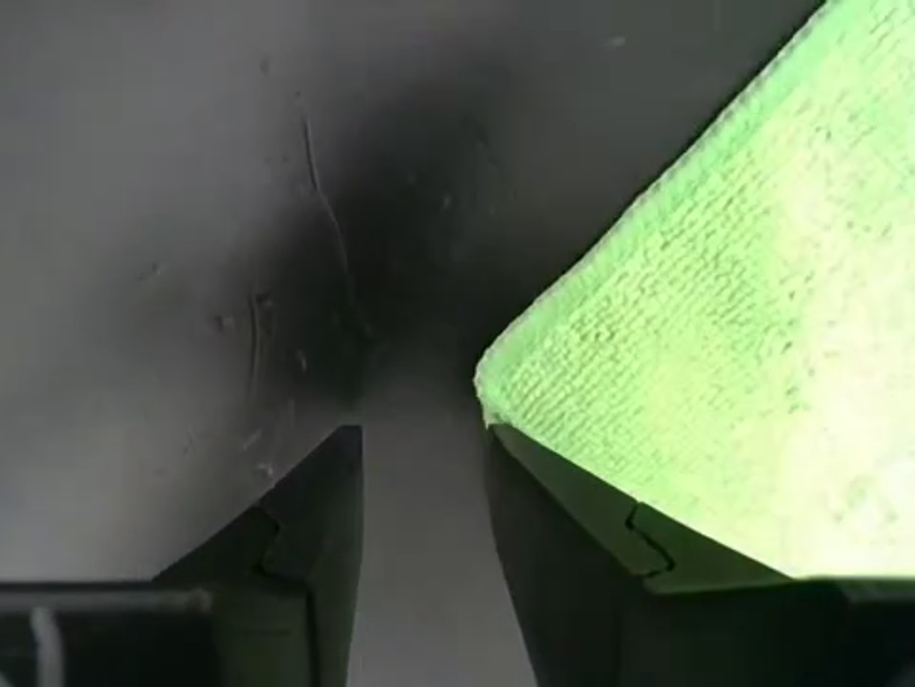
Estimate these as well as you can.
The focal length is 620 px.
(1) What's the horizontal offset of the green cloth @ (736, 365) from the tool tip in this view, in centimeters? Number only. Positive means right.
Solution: 6.2
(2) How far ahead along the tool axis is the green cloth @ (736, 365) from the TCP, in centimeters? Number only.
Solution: 1.6
